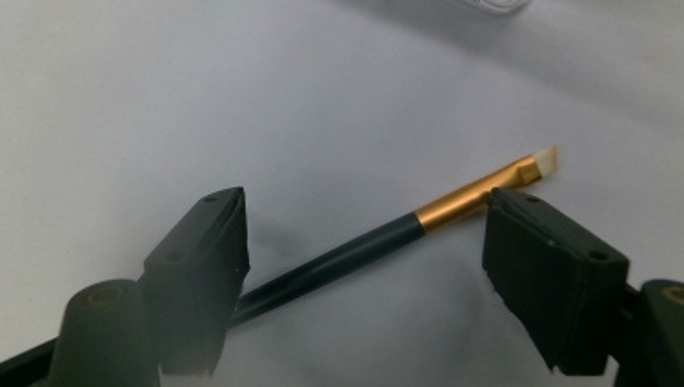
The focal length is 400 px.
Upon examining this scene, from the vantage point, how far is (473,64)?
4.63 inches

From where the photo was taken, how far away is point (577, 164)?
11.1 cm

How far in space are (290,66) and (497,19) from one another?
0.212 ft

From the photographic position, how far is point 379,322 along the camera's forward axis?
110mm

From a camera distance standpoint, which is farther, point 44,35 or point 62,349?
point 44,35

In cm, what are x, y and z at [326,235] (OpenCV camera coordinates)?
(-0.5, 1.2, 11.4)

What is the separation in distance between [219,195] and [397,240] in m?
0.048

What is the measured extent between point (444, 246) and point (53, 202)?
12.1cm

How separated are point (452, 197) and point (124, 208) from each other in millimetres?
98

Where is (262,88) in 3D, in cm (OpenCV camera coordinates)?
(-2.5, -3.3, 12.2)

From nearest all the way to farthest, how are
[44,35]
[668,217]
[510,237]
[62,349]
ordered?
[62,349] → [510,237] → [668,217] → [44,35]

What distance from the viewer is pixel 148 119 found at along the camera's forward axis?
0.406 feet

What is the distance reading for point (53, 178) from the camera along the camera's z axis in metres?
0.124

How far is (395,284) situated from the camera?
0.111 metres

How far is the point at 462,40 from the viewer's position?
0.119 metres

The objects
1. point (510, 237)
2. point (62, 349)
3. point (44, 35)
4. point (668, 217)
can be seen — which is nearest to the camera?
point (62, 349)

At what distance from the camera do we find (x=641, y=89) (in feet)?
0.369

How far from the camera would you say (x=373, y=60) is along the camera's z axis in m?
0.120

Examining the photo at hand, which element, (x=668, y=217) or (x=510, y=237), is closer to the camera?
(x=510, y=237)

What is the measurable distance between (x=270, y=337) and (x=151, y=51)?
3.86 inches

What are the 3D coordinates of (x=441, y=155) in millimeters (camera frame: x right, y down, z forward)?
(29, -11, 115)
